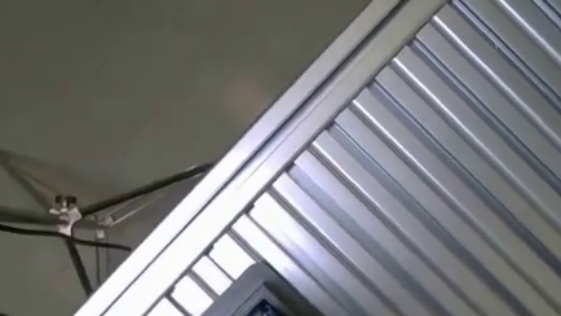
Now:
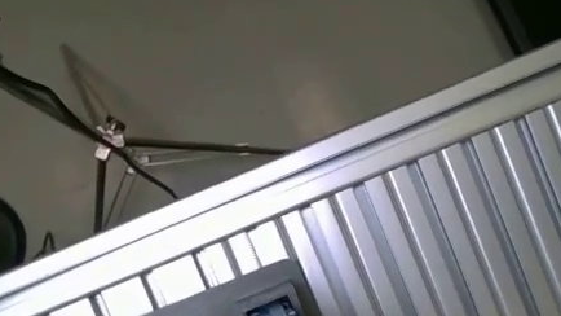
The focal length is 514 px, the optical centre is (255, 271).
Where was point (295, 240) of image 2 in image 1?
[254, 242]
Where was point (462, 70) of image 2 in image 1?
[364, 11]
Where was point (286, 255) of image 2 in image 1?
[252, 260]
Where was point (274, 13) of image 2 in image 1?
[170, 35]
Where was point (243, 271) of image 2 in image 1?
[219, 292]
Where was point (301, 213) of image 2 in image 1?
[249, 215]
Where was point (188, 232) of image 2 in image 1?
[154, 276]
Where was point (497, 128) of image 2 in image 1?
[395, 59]
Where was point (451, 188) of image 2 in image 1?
[378, 132]
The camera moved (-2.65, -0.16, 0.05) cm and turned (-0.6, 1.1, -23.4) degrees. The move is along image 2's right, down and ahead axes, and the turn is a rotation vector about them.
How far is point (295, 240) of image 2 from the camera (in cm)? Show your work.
Match in image 1: (254, 242)
Lens distortion: small
Without the rotation = (254, 242) rotated by (0.6, -1.1, 23.4) degrees = (257, 237)
Shift in x = 257 - 295 = -38 px
Pixels from centre = 257 - 255 = 2 px
Depth = (focal length * move right - pixels from centre * move ahead) / shift = (514 * (-2.65) - 2 * 0.05) / (-38) = (-1362.1 - 0.1) / (-38) = -1362.2 / (-38) = 35.8 cm
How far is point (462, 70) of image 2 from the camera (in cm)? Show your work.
Match in image 1: (364, 11)
Lens distortion: small
Without the rotation = (364, 11) rotated by (0.6, -1.1, 23.4) degrees = (450, 69)
Shift in x = 450 - 462 = -12 px
Pixels from centre = 450 - 255 = 195 px
Depth = (focal length * move right - pixels from centre * move ahead) / shift = (514 * (-2.65) - 195 * 0.05) / (-12) = (-1362.1 - 9.75) / (-12) = -1371.85 / (-12) = 114.3 cm
